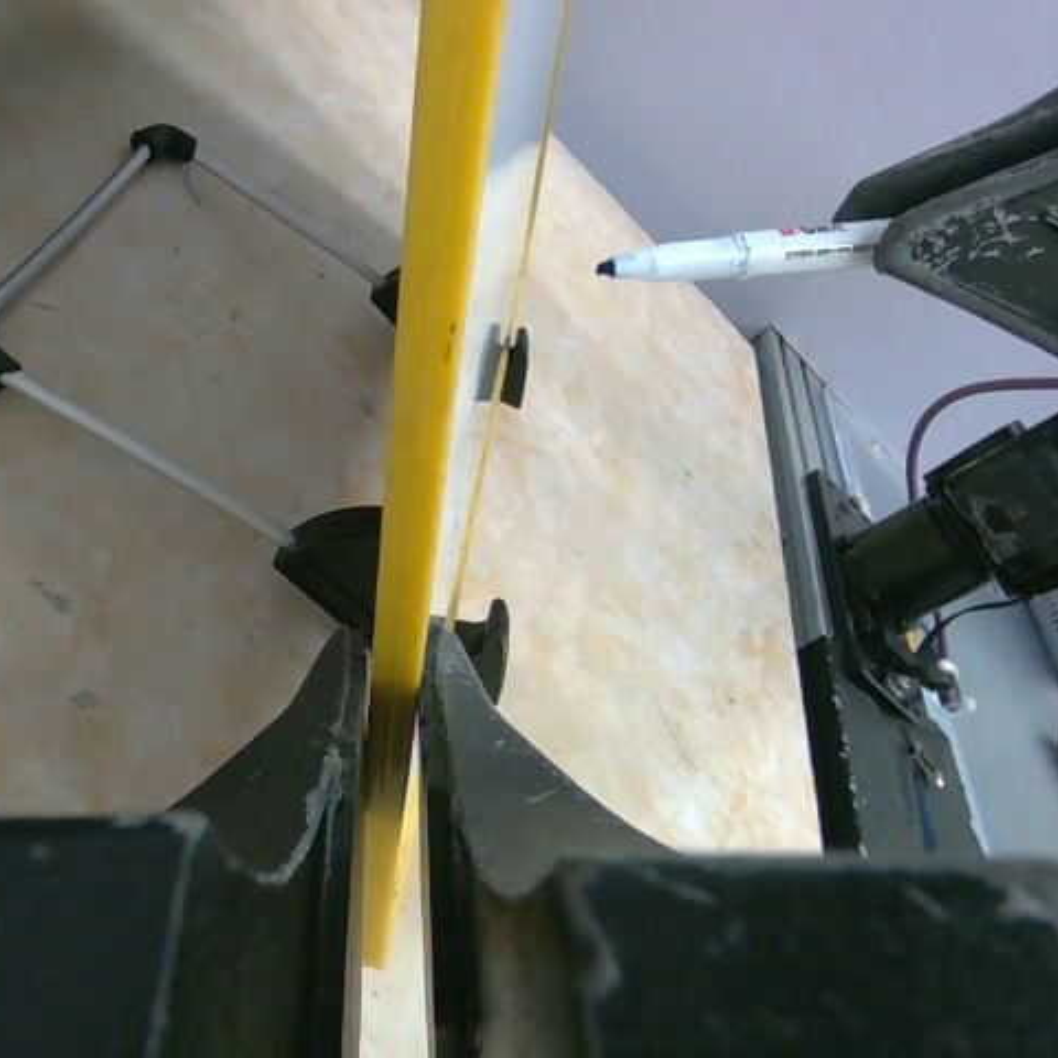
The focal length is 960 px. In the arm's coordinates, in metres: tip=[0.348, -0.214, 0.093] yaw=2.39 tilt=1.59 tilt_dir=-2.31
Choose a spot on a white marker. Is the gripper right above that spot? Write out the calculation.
White marker: pixel (814, 247)
Going straight down, the gripper lands at: (161, 836)
Error right in the picture ≈ 0.068 m
Error up in the picture ≈ 0.100 m
Picture right, in the arm's axes = (cos(yaw), sin(yaw)) = (cos(2.39), sin(2.39)) = (-0.731, 0.683)
Picture up, in the arm's axes = (-sin(yaw), cos(yaw)) = (-0.683, -0.731)
Move = error right · picture right + error up · picture up = 0.068 · (-0.731, 0.683) + 0.100 · (-0.683, -0.731) = (-0.118, -0.027) m
Target = tip + move = (0.348, -0.214) + (-0.118, -0.027) = (0.230, -0.241) m
Length of the move = √((-0.118)² + (-0.027)²) = 0.121 m
Lined up (within 0.02 m)? 0.121 ≥ 0.02, so no
